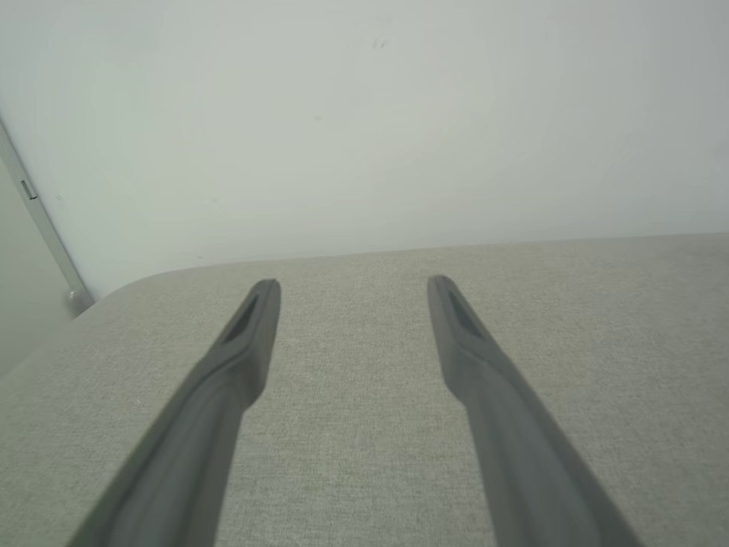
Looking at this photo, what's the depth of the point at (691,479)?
about 7.5 inches
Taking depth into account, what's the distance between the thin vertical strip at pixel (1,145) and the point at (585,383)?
about 37.2 inches
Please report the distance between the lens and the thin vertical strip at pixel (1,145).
about 25.3 inches
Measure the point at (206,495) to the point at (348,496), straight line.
about 6.6 inches
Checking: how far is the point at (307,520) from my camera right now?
about 7.9 inches
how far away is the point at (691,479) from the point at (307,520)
about 8.2 inches
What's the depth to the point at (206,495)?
about 2.6 inches
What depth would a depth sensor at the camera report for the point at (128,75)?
about 23.2 inches
